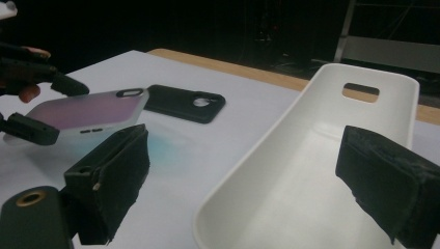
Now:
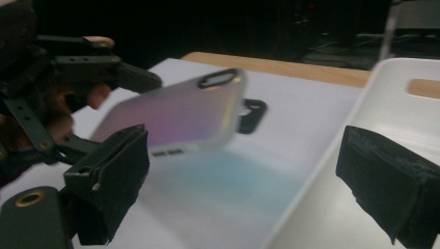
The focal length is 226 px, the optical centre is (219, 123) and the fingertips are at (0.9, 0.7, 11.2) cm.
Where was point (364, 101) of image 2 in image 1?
[303, 96]
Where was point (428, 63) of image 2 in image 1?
[358, 70]
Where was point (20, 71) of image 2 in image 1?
out of view
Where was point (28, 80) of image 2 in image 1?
out of view
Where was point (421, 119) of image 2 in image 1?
[351, 118]
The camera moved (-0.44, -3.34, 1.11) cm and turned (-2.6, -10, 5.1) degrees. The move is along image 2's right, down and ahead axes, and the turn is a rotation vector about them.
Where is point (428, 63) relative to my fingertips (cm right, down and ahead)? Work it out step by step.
Match in image 1: (358, 70)
Lens distortion: small
Without the rotation = (358, 70) rotated by (2.6, 10, -5.1) degrees = (415, 35)
Shift in y = 35 - 63 = -28 px
Pixels from centre = 35 - 123 = -88 px
Depth = (focal length * move down - pixels from centre * move ahead) / shift = (226 * (-3.34) - (-88) * 1.11) / (-28) = (-754.84 - (-97.68)) / (-28) = -657.16 / (-28) = 23.5 cm
Right of the camera ≈ 21.9 cm
Down from the camera ≈ -6.3 cm
From the fingertips = (right, down, depth) - fingertips = (21.9, -6.3, 23.5) - (0.9, 0.7, 11.2) = (21.0, -7.0, 12.3) cm
Is that point where the fingertips would close? no
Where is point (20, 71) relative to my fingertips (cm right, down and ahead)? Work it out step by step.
Match in image 1: out of view, so can't triangulate
Depth by eye ≈ 15.6 cm
Right of the camera ≈ -13.9 cm
Down from the camera ≈ -3.7 cm
From the fingertips = (right, down, depth) - fingertips = (-13.9, -3.7, 15.6) - (0.9, 0.7, 11.2) = (-14.8, -4.4, 4.4) cm
Is that point where the fingertips would close? no
